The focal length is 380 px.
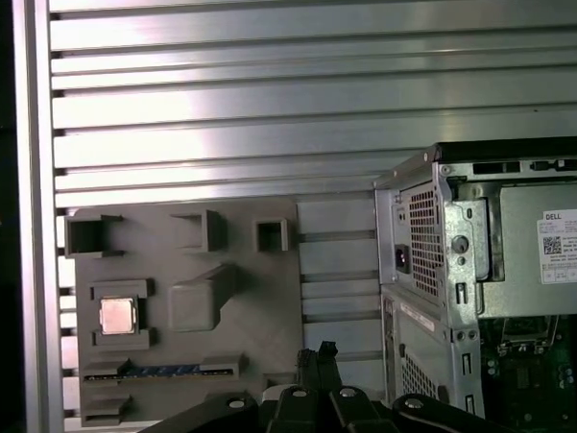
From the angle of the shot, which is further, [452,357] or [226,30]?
[226,30]

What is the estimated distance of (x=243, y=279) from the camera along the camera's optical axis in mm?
372

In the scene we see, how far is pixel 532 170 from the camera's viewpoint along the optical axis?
21.1 cm

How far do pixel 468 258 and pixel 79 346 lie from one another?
1.182ft

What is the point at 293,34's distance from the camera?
38.6cm

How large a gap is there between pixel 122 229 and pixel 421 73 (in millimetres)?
339

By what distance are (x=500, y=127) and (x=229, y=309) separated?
0.327 metres

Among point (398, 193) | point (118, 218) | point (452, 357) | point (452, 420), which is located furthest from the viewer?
point (118, 218)

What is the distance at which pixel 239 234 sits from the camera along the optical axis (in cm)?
37.3

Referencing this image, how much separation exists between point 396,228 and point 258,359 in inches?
7.22

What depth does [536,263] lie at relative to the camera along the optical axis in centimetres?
21.8

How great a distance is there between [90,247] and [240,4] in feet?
0.932

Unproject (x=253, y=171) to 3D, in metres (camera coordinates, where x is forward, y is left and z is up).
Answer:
(0.382, 0.034, 0.045)

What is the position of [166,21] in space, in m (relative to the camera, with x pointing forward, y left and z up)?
(0.388, 0.125, 0.200)

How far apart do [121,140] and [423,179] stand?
294 millimetres

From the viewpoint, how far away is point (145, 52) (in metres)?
0.388

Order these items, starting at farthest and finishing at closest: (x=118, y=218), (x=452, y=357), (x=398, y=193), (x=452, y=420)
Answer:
(x=118, y=218), (x=398, y=193), (x=452, y=357), (x=452, y=420)

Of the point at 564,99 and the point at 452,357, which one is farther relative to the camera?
the point at 564,99

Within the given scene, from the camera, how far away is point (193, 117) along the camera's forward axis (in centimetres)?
38.5

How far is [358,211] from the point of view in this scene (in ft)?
1.244

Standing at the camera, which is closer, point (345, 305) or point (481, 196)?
point (481, 196)

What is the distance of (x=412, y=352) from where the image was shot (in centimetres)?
27.6

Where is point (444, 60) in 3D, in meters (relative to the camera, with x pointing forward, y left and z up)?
(0.383, -0.158, 0.158)
